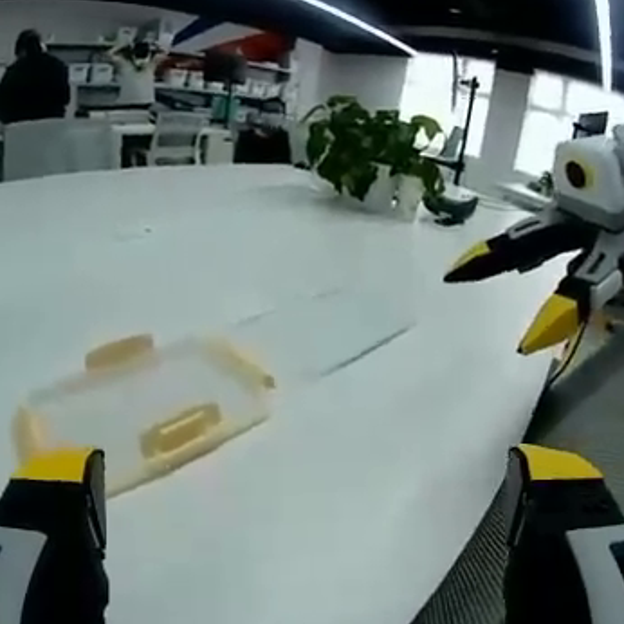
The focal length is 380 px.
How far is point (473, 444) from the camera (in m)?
0.272
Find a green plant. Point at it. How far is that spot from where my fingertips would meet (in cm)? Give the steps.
Where the fingertips would meet: at (314, 421), depth ≈ 12.4 cm
Green plant: at (354, 139), depth ≈ 86.4 cm
Ahead = object depth − fingertip depth = 86.4 − 12.4 = 74.0 cm
Right of the fingertips ≈ 7.8 cm
Down from the fingertips ≈ -36.8 cm
Distance = √(ahead² + right² + down²) = √(74.0² + 7.8² + (-36.8)²) = 83.0 cm
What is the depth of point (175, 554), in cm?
15.3
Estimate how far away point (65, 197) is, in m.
0.707
